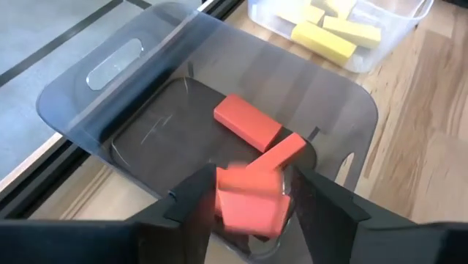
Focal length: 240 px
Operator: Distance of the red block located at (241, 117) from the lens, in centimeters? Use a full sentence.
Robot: The picture puts the red block located at (241, 117) at a depth of 22.5 cm.
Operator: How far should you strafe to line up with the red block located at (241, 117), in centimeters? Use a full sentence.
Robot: Measured left/right from the fingertips, the red block located at (241, 117) sits 0.5 cm left.
